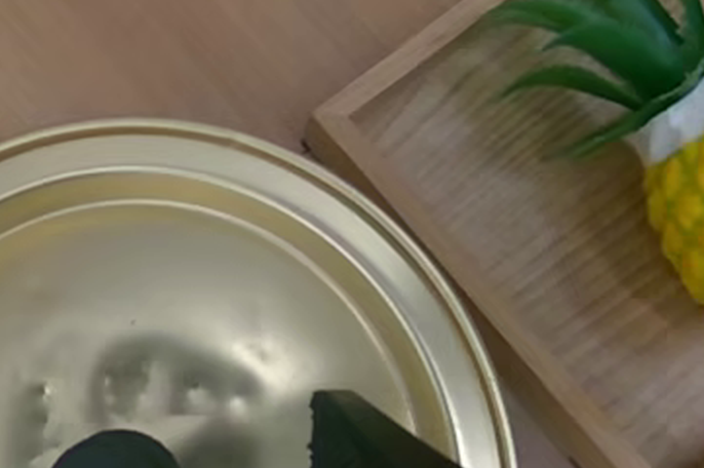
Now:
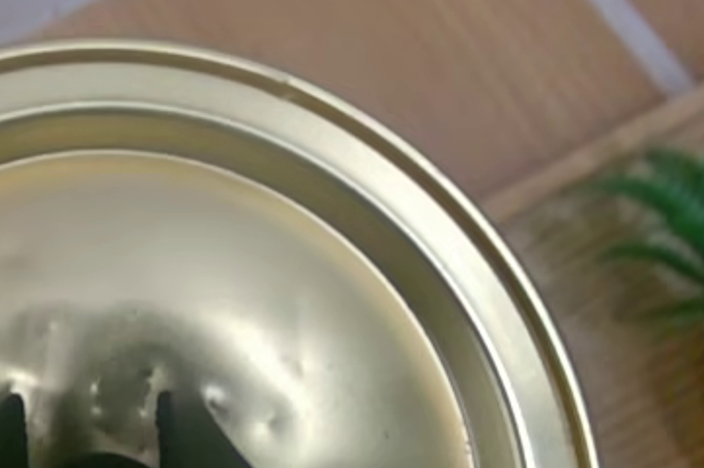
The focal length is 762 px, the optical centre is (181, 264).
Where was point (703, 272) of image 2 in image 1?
[616, 88]
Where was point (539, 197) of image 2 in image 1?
[443, 43]
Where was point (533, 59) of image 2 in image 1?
out of view
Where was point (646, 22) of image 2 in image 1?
out of view
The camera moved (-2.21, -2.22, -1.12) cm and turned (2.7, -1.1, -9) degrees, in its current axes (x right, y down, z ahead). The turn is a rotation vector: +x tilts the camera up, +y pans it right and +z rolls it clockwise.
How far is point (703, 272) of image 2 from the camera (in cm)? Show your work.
Same point in image 1: (616, 88)
Lens distortion: too large to triangulate
Estimated depth ≈ 22.1 cm
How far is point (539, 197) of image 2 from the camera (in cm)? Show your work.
Same point in image 1: (443, 43)
Lens distortion: small
With the camera's turn undone = (443, 43) rotated by (-2.7, 1.1, 9) degrees = (485, 124)
Shift in y = 124 - 197 = -73 px
Pixels from centre = 124 - 264 = -140 px
Depth = (focal length × move down - pixels from centre × move ahead) / shift = (762 × (-2.22) - (-140) × (-1.12)) / (-73) = (-1691.64 - 156.8) / (-73) = -1848.44 / (-73) = 25.3 cm
